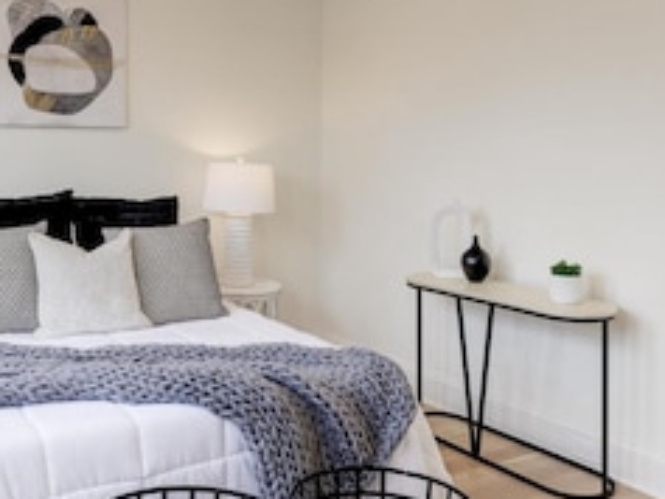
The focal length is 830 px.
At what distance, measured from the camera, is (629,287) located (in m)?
3.24

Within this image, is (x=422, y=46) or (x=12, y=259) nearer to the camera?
(x=12, y=259)

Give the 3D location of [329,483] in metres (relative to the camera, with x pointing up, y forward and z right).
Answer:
(-0.66, 2.47, -0.02)

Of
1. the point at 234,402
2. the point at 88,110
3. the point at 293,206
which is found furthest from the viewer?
the point at 293,206

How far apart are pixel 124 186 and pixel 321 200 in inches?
47.1

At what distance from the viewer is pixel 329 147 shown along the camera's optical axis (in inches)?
188

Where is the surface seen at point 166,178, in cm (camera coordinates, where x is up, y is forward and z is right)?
(38, 429, -88)

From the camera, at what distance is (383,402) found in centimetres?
255

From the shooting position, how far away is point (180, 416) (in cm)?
226

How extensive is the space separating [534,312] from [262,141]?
202 centimetres

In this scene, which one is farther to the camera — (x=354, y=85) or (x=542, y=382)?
(x=354, y=85)

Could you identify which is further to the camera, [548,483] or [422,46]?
[422,46]

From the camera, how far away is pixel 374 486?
100 inches

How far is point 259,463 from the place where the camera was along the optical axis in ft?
7.42

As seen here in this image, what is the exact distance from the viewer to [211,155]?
4.43 meters

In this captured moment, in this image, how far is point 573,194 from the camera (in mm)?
3413

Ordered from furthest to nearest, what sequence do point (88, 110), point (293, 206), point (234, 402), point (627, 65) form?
point (293, 206), point (88, 110), point (627, 65), point (234, 402)

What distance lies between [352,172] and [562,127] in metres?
1.44

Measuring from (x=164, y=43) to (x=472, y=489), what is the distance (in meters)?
2.59

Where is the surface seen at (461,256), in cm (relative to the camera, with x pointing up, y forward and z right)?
(-2, 383, 57)

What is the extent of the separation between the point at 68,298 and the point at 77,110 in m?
1.24

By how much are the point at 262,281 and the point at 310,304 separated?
0.52 metres

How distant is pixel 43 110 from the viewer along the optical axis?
3.90 m
